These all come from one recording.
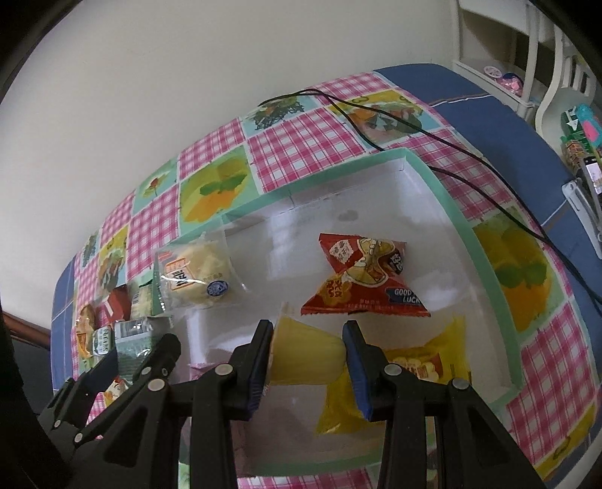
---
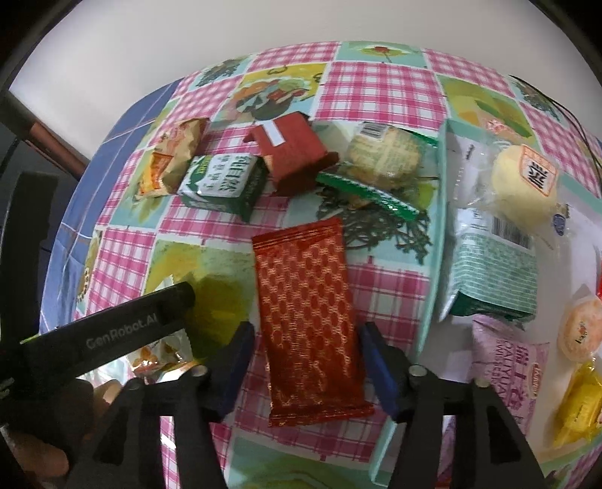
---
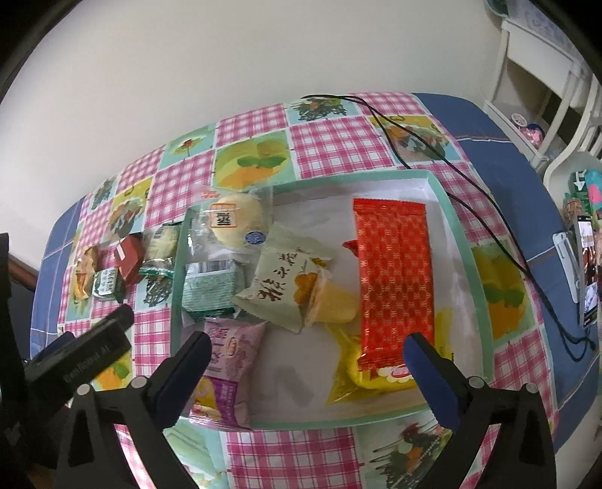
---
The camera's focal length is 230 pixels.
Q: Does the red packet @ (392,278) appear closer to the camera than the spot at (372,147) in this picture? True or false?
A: true
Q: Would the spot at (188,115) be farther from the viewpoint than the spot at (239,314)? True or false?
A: true
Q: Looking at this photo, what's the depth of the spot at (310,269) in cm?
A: 20.6 cm
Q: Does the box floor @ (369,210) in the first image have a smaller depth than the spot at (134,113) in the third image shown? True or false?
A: true
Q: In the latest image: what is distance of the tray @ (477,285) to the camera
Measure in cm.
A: 17.2 cm
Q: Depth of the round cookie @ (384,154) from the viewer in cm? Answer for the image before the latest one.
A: 13.2 cm
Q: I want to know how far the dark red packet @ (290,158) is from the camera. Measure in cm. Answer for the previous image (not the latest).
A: 14.3 cm
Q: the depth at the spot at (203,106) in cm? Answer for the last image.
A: 33.0 cm
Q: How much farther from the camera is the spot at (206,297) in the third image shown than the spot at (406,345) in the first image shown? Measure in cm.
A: 4.8 cm
